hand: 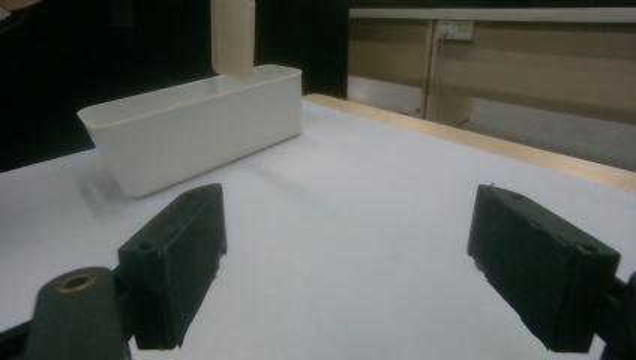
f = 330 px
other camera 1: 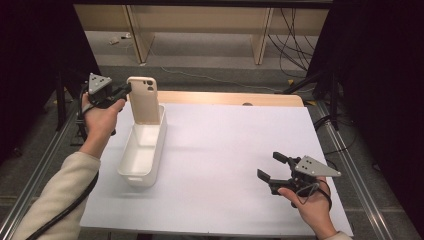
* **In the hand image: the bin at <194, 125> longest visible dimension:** 260 millimetres
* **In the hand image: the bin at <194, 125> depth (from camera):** 383 millimetres
